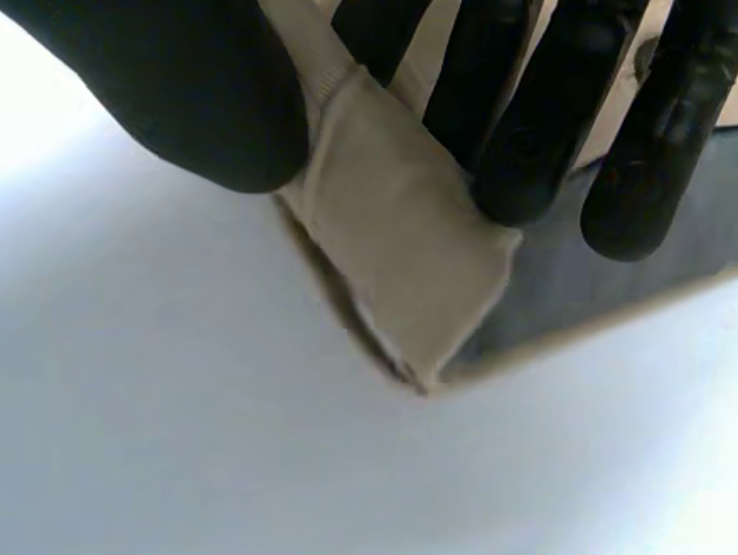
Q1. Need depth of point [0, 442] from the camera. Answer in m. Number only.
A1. 0.162

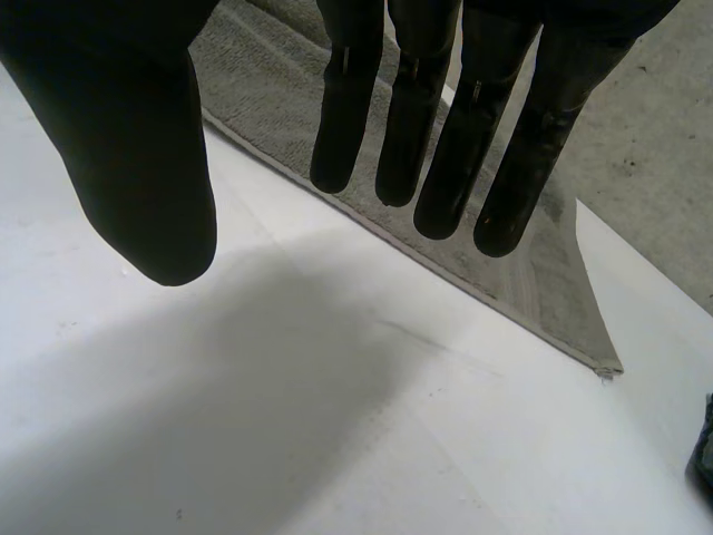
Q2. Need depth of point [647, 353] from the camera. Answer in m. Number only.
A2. 0.362

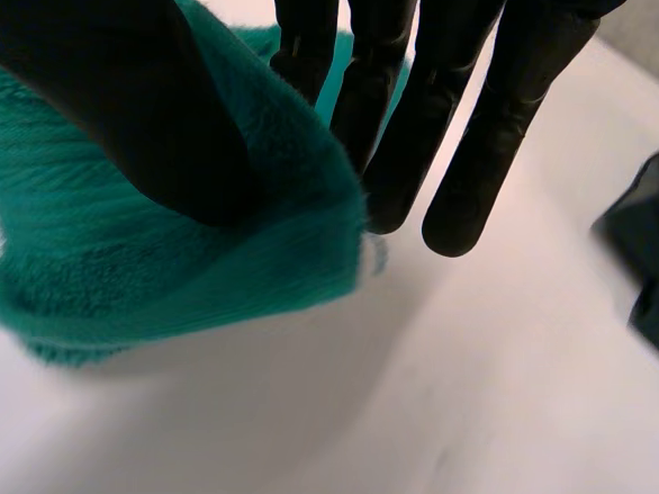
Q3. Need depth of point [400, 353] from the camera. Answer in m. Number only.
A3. 0.188

